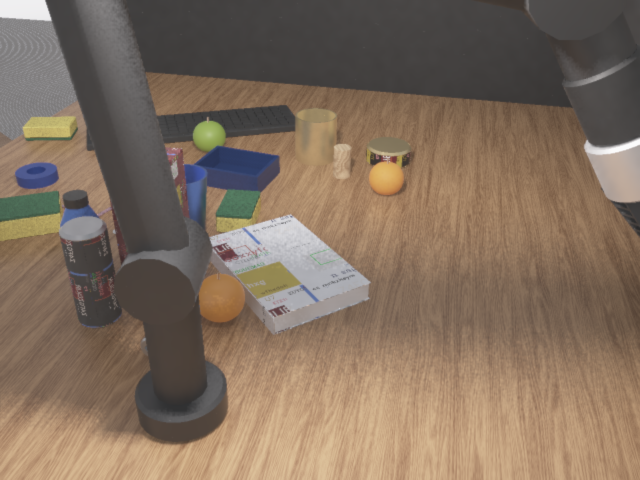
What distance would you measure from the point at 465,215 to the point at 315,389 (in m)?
0.472

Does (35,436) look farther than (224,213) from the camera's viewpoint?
No

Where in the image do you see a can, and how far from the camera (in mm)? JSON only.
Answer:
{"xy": [90, 271], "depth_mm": 749}

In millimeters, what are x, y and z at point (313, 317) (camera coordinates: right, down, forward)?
(-8, 99, 819)

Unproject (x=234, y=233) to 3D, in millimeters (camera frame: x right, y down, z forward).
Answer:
(-126, -10, 946)

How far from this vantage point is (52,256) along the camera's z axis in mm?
933

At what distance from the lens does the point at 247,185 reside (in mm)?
1104

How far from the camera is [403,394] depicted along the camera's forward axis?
27.91 inches

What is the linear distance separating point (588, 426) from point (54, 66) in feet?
15.712

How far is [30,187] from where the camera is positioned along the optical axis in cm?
111.2

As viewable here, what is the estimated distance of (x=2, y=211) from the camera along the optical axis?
3.166 feet

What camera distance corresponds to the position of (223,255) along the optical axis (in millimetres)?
894

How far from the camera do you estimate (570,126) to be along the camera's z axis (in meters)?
1.415

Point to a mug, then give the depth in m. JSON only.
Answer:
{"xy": [315, 136], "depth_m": 1.186}

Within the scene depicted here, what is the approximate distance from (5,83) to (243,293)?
4205mm

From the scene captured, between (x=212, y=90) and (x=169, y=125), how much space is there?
28.5 centimetres

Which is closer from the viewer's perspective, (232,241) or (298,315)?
(298,315)

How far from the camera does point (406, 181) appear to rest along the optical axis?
1.165 m

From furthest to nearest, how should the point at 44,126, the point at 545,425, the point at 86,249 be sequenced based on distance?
1. the point at 44,126
2. the point at 86,249
3. the point at 545,425
